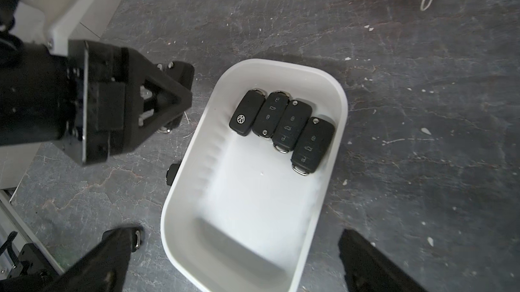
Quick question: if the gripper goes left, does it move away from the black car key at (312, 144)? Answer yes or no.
yes
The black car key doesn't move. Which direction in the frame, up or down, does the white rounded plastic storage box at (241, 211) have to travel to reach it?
up
